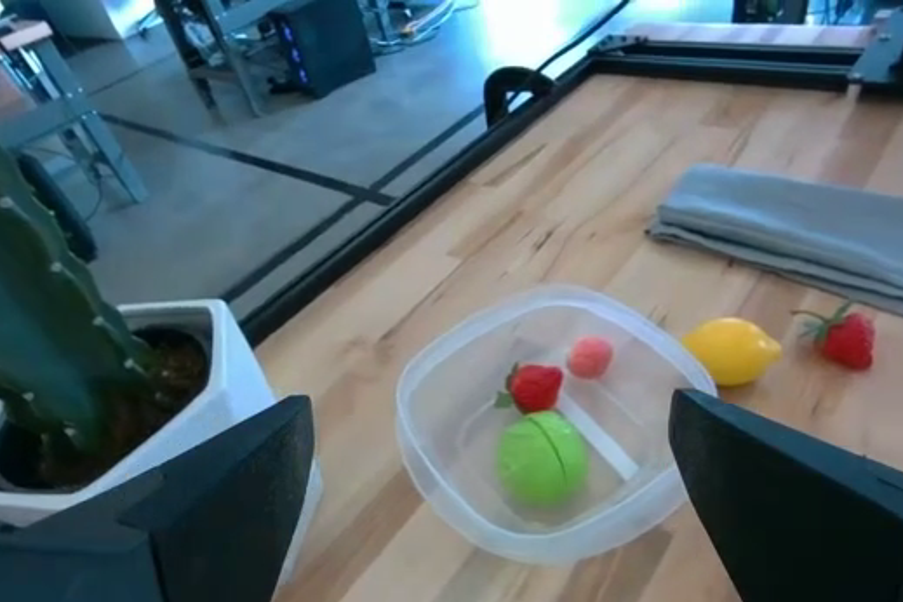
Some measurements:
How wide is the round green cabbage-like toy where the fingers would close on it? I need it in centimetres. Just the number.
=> 4.9
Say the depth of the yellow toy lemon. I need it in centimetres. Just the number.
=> 34.9
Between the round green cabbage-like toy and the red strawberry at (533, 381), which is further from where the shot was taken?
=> red strawberry
